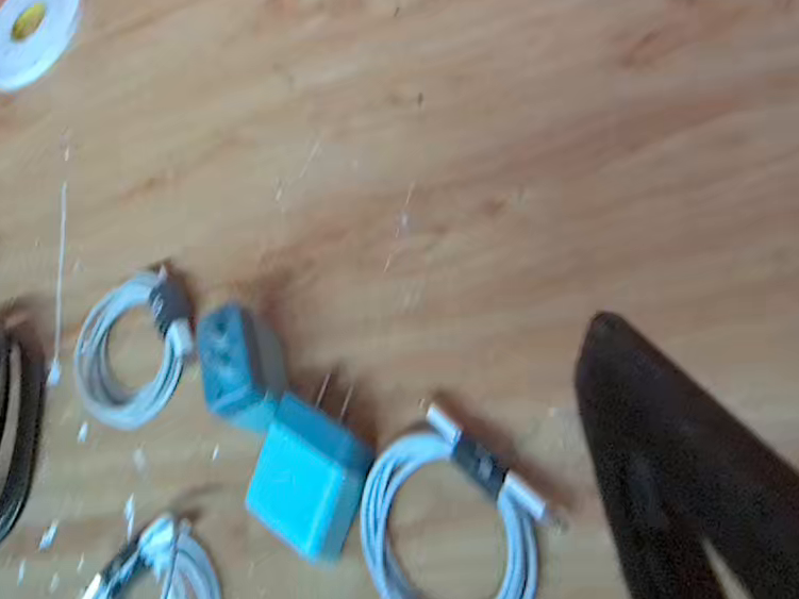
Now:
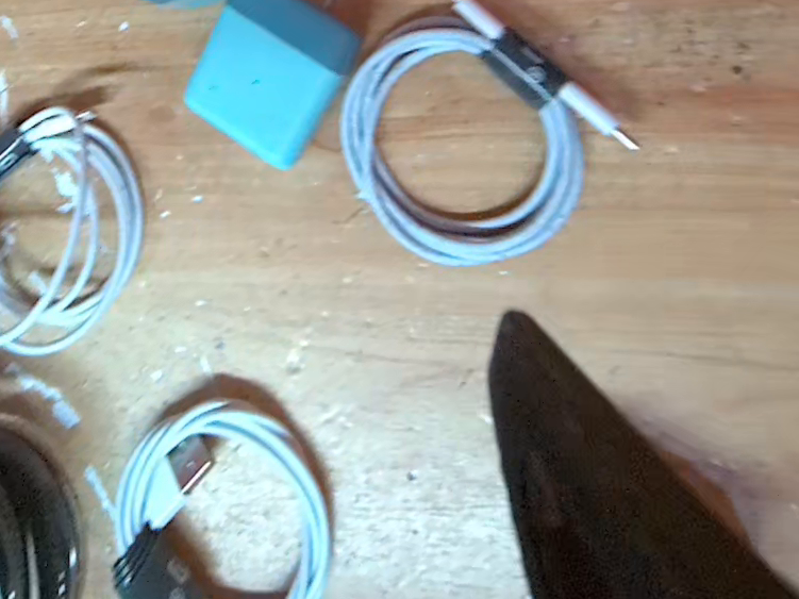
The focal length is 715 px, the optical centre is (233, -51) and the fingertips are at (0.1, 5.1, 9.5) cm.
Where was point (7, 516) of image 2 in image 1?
out of view
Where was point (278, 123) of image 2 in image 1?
[305, 520]
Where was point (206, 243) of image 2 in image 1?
out of view
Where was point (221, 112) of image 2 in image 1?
[269, 513]
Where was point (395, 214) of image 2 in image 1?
out of view
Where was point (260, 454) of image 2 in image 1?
out of view
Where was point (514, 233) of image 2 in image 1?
out of view
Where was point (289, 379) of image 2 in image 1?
out of view
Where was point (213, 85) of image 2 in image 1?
[261, 488]
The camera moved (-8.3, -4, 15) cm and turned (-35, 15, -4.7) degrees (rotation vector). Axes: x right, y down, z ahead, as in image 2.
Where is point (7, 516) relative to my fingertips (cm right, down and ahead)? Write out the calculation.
In image 1: out of view, so can't triangulate
Estimated depth ≈ 22.2 cm
Right of the camera ≈ -7.0 cm
Down from the camera ≈ 16.5 cm
Offset = (right, down, depth) - fingertips = (-7.0, 16.5, 22.2) - (0.1, 5.1, 9.5) = (-7.1, 11.4, 12.7) cm
Is that point where the fingertips would close? no
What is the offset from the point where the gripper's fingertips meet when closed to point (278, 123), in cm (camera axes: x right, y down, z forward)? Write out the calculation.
In image 1: (305, 520)
Lens distortion: small
Without the rotation = (305, 520) rotated by (35, -15, 4.7) degrees = (94, -8)
Parallax in x = 94 - 278 = -184 px
Pixels from centre = 94 - 233 = -139 px
Depth = (focal length * move right - pixels from centre * move ahead) / parallax = (715 * (-8.3) - (-139) * 15) / (-184) = (-5934.5 - (-2085)) / (-184) = -3849.5 / (-184) = 20.9 cm
Right of the camera ≈ 1.3 cm
Down from the camera ≈ 4.8 cm
Offset = (right, down, depth) - fingertips = (1.3, 4.8, 20.9) - (0.1, 5.1, 9.5) = (1.2, -0.3, 11.4) cm
Is that point where the fingertips would close? no
